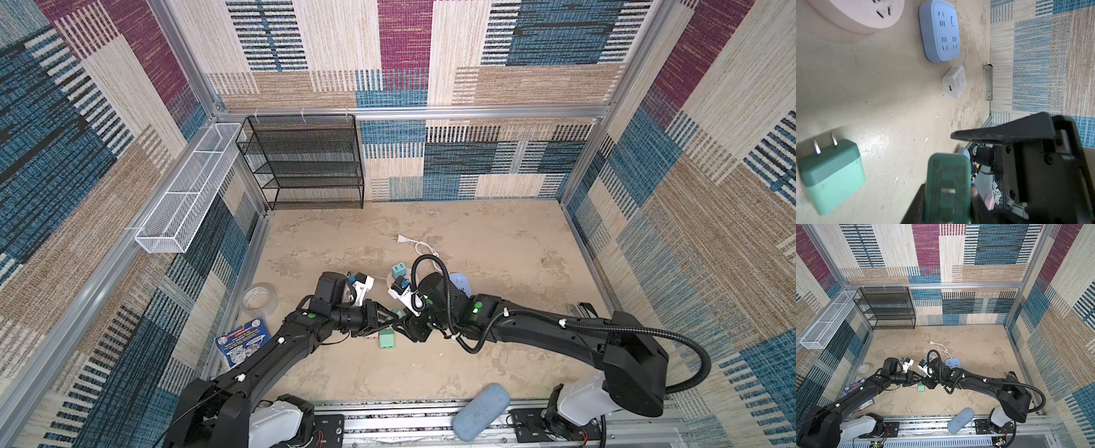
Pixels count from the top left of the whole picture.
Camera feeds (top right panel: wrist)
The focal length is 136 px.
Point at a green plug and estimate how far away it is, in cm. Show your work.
Pixel: (947, 183)
Opposite edges: (925, 188), (970, 188)
Span in the image = 970 - 925 = 45 px
True span ≈ 2.6 cm
Distance from the camera = focal length * true span / span in the image = 136 * 2.6 / 45 = 7.9 cm
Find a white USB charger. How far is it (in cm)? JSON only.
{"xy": [953, 81], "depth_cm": 29.5}
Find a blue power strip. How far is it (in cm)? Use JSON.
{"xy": [940, 31], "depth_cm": 23.8}
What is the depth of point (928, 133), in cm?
27.4
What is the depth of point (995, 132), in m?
0.109
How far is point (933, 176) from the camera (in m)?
0.079
